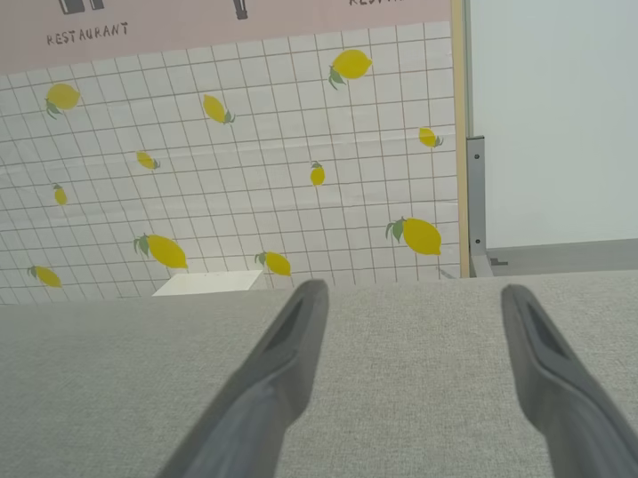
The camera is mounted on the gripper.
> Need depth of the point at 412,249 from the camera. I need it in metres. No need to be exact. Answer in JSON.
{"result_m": 0.92}
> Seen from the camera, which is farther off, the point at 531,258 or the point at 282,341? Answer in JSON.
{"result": "point at 531,258"}
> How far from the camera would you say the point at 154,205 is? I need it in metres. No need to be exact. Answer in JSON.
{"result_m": 1.02}
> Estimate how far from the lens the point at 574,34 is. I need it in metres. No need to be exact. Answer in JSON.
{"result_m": 0.83}
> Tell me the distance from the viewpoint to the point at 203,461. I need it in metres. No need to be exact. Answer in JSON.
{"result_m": 0.06}
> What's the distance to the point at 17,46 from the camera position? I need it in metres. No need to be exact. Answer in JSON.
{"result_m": 0.94}
